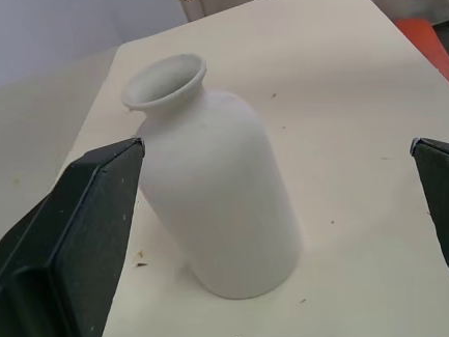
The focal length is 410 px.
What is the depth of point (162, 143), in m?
0.198
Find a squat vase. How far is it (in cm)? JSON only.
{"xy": [216, 191], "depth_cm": 19.9}
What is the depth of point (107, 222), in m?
0.078
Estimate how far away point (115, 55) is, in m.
0.680
